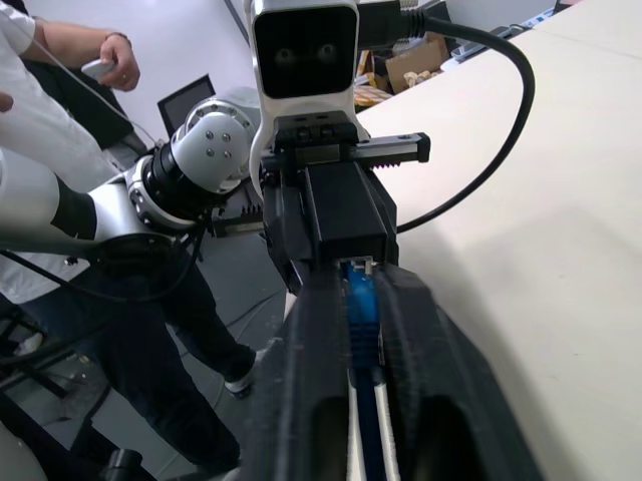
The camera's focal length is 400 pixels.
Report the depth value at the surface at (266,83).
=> Around 6.4 inches
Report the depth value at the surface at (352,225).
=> Around 4.6 inches
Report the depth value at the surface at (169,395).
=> Around 34.1 inches
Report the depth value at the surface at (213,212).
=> Around 13.0 inches
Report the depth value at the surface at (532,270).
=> Around 10.0 inches
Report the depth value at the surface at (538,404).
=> Around 7.6 inches
